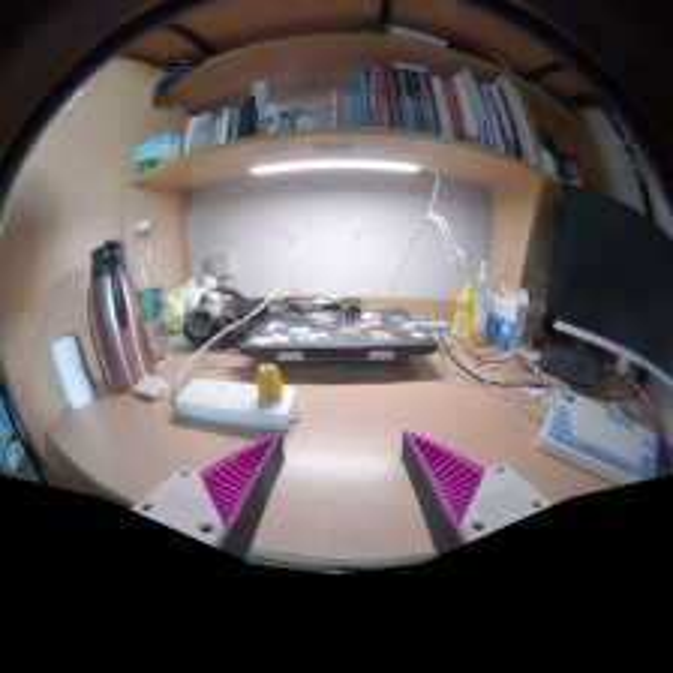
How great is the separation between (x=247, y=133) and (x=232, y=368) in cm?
49.8

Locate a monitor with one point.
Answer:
(611, 286)

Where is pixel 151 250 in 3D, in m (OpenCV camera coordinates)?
(-0.424, -0.195, 0.466)

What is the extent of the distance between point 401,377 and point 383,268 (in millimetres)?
494

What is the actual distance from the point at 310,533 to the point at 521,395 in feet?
1.32

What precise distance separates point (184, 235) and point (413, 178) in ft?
2.58

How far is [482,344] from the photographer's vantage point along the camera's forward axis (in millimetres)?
596

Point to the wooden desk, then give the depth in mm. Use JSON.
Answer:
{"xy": [347, 422], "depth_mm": 345}

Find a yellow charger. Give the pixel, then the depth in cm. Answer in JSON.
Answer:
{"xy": [271, 383], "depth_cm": 32.8}

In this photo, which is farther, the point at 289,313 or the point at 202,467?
the point at 289,313

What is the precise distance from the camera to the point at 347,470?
0.26m

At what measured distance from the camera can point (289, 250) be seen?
840 mm

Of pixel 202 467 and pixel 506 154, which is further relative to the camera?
pixel 506 154

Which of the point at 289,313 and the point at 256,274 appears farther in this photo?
the point at 256,274

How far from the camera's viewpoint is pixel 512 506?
0.06m

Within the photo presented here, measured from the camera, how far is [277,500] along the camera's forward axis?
0.721 ft

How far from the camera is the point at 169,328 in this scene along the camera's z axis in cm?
60.6

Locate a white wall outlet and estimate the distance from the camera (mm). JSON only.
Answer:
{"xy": [217, 265], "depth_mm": 832}

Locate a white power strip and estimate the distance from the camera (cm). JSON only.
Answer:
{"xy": [220, 398], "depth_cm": 33.9}

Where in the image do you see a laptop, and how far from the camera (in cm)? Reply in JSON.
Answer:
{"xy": [341, 331], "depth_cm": 50.2}

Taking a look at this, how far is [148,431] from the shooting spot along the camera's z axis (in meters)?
0.29

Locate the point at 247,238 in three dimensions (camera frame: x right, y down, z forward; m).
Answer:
(-0.306, -0.333, 0.826)

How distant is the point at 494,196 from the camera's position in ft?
1.94
